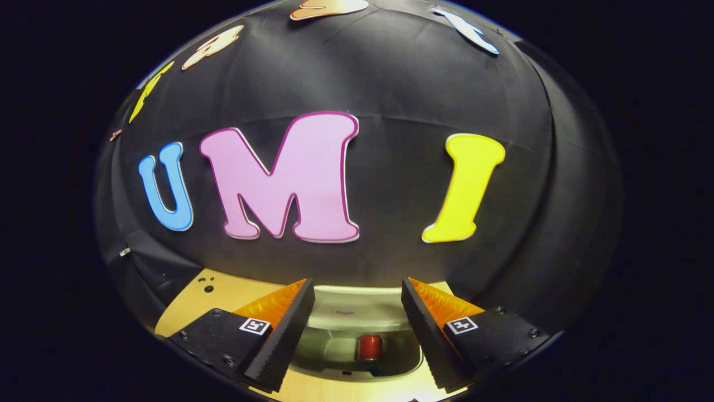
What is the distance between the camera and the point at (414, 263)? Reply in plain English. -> The depth is 0.453 m.
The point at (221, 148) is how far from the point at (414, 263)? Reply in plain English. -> My estimate is 0.564 m.
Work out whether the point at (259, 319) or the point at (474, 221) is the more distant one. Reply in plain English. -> It's the point at (474, 221).
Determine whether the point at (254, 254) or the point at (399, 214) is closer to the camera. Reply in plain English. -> Looks like the point at (399, 214).
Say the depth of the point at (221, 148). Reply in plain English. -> 0.273 m or so.
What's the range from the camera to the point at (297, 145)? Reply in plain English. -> Roughly 0.289 m.
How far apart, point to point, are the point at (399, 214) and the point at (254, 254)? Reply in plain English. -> Straight line: 0.410 m.
